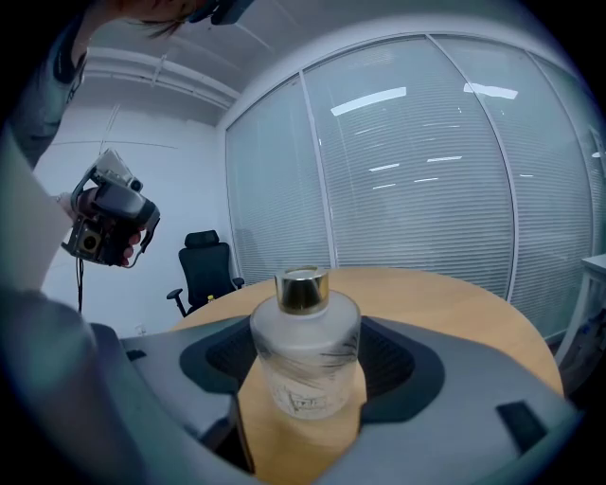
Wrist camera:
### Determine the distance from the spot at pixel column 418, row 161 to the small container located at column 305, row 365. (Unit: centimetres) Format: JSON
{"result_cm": 90.6}

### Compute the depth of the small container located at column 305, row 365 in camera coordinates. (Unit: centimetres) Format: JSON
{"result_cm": 5.9}

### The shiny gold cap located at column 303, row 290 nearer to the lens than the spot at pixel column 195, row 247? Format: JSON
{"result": true}

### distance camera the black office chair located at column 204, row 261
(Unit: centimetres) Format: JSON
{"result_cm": 124.1}

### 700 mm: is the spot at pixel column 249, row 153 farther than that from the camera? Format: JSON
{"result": true}

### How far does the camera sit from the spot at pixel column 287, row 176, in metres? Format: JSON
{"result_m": 0.973}

